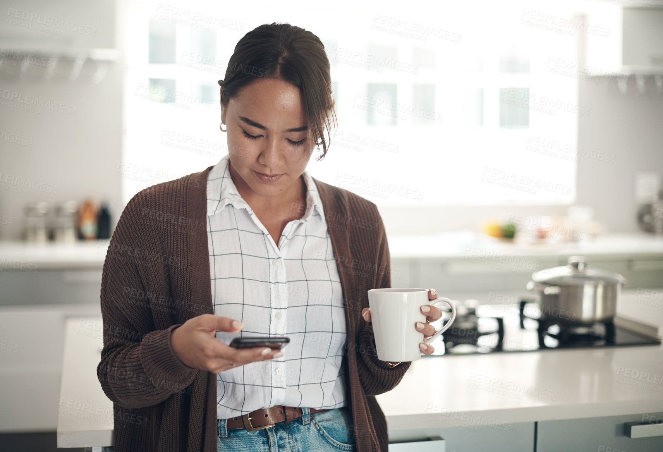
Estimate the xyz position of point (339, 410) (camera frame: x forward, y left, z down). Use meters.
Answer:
(1.07, -0.01, 0.35)

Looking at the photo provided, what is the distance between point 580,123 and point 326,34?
175 centimetres

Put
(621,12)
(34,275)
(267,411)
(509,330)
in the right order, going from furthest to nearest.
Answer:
(621,12)
(34,275)
(509,330)
(267,411)

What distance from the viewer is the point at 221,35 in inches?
133

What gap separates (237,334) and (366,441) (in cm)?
30

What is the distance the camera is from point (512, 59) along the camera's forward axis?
3.70m

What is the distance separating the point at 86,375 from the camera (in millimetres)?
1206

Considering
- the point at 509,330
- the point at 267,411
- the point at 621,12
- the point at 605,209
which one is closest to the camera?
the point at 267,411

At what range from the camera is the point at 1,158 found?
10.2ft

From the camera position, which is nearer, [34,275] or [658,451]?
[658,451]

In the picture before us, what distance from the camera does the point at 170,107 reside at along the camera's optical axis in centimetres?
335

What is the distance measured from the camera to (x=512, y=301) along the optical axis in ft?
7.43

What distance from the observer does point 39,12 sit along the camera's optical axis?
8.83 ft

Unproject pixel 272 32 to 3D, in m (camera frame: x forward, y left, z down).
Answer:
(1.01, 0.10, -0.34)

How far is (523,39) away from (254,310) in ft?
10.8

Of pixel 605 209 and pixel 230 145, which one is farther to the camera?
pixel 605 209

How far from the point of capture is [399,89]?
358 cm

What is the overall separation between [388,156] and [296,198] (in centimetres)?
251

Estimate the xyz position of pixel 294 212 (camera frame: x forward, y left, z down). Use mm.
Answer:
(1147, 75, -28)

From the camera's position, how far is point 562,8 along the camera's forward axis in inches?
135

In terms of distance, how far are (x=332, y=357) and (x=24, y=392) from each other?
2.06 metres

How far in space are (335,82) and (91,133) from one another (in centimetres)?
144
